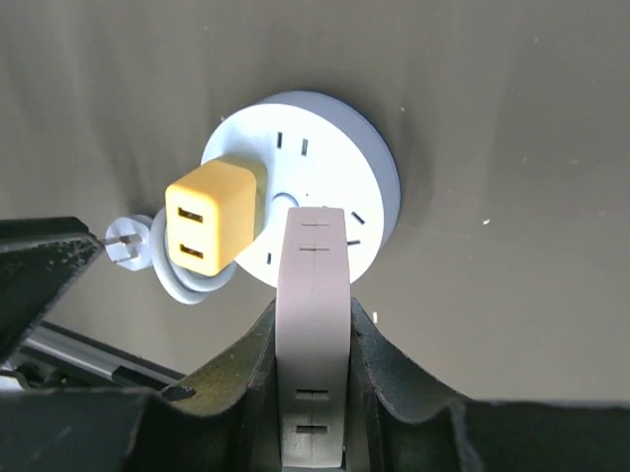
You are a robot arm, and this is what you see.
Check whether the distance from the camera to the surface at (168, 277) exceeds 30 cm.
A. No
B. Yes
A
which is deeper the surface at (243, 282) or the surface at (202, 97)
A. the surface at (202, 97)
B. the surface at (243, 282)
B
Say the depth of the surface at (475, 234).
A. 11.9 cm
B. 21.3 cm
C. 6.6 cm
B
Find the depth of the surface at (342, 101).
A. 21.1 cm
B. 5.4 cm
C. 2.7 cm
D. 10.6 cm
A
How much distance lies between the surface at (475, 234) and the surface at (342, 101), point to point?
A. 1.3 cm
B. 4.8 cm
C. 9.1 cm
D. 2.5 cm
C
